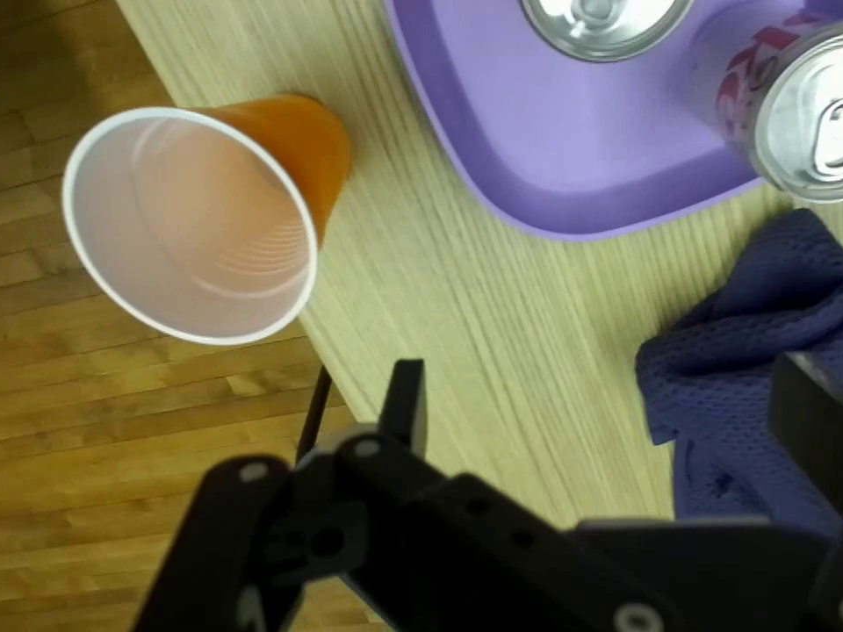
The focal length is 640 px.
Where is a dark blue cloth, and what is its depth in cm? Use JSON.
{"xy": [753, 377], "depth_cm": 30.9}
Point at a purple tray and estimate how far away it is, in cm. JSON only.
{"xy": [578, 167], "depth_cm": 32.2}
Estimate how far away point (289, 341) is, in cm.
128.6
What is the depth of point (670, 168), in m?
0.318
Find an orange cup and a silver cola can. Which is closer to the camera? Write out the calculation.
Orange cup: at (190, 229), depth ~ 27.6 cm
Silver cola can: at (841, 132), depth ~ 20.5 cm
Compare the depths: 20.5 < 27.6
Answer: silver cola can
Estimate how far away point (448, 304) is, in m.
0.370
